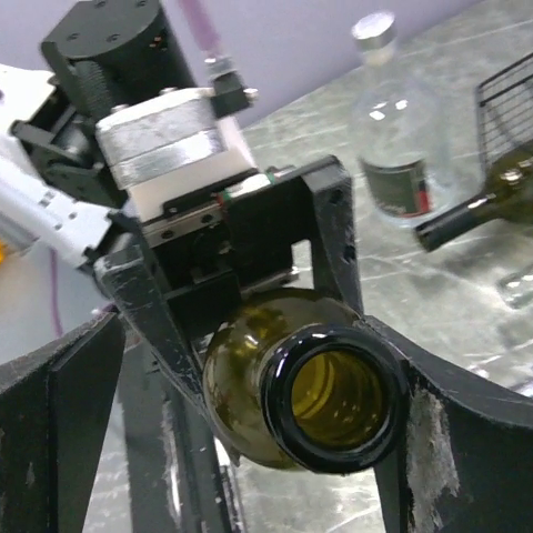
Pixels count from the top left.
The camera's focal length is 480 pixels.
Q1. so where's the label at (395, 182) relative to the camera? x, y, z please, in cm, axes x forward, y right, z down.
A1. (48.0, 13.9, -8.1)

